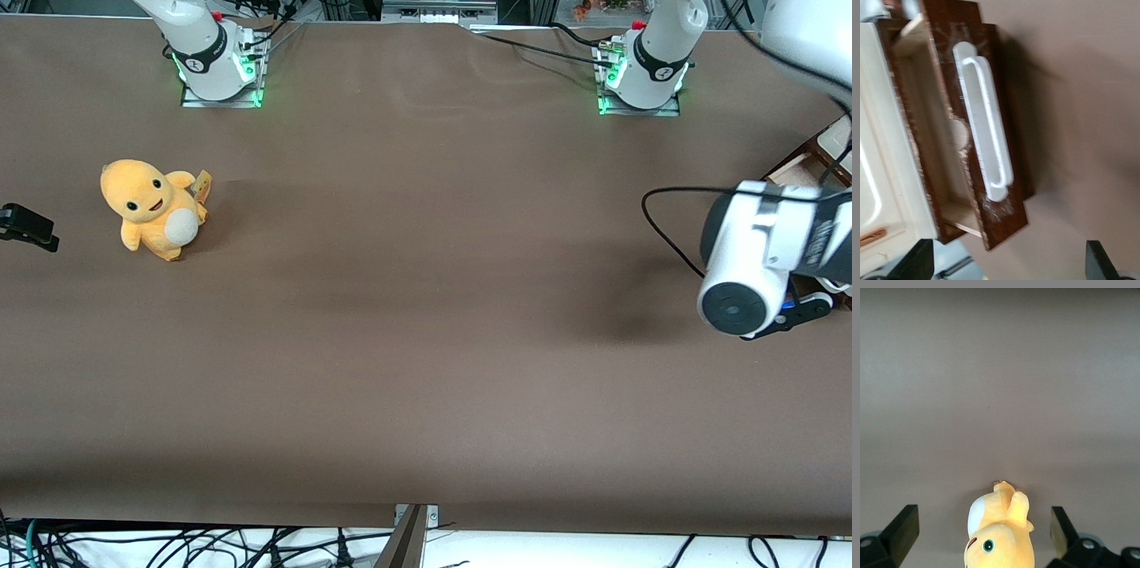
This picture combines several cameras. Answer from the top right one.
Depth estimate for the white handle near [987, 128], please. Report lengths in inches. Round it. 13 in.
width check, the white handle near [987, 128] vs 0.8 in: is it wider Yep.
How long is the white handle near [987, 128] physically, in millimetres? 210 mm.
